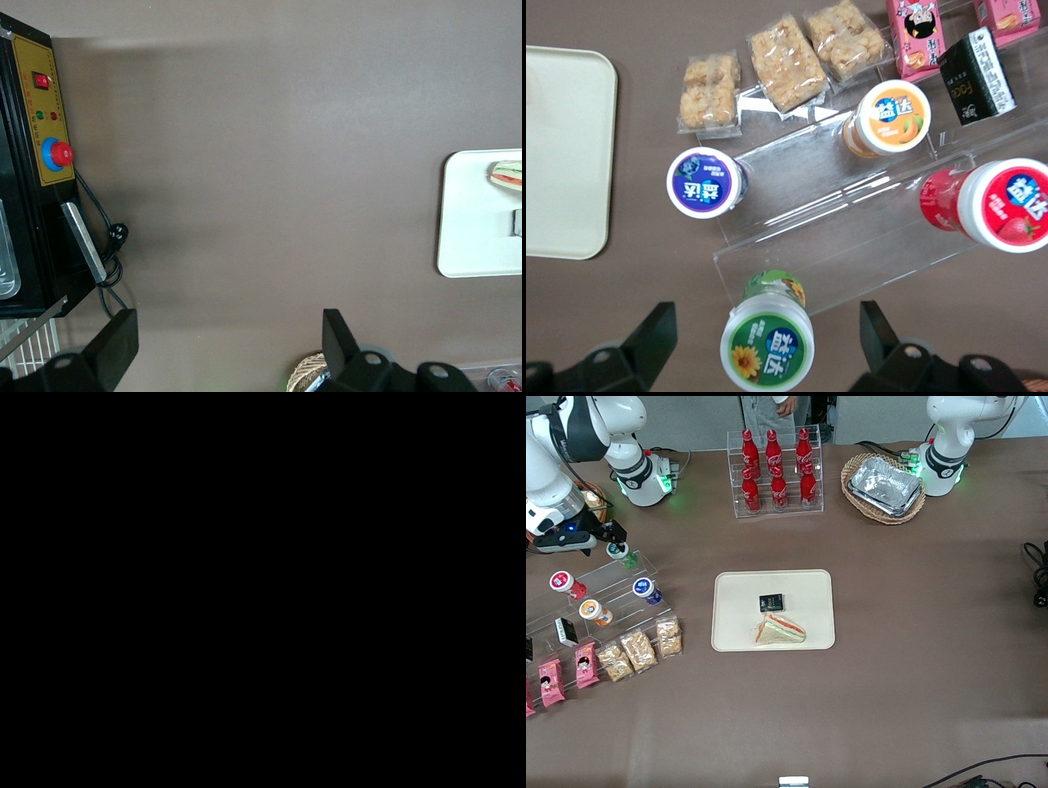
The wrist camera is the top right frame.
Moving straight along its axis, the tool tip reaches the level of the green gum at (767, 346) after 2 cm.
